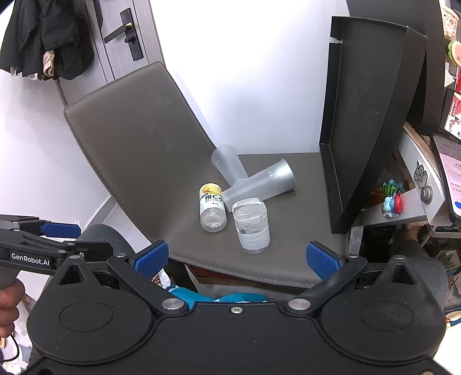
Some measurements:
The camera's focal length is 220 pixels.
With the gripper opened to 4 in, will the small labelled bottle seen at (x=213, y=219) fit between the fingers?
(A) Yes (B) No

(A) Yes

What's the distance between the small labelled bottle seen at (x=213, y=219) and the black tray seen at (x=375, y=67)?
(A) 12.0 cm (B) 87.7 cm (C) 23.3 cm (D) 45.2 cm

(D) 45.2 cm

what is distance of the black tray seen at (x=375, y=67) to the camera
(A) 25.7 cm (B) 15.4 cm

(A) 25.7 cm

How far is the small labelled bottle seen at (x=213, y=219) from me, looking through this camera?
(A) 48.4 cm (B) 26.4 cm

(A) 48.4 cm

